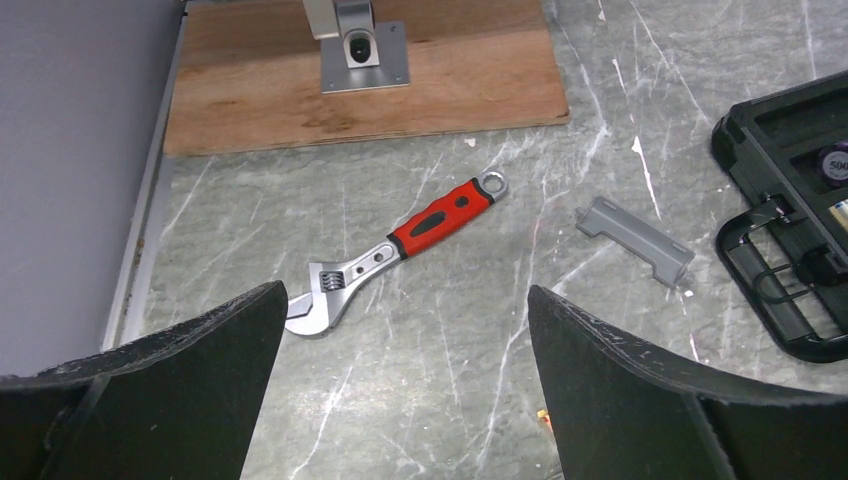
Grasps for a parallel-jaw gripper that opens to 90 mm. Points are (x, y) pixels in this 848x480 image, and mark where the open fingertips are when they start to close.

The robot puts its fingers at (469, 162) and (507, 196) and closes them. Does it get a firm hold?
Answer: No

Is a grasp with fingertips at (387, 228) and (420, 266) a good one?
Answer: Yes

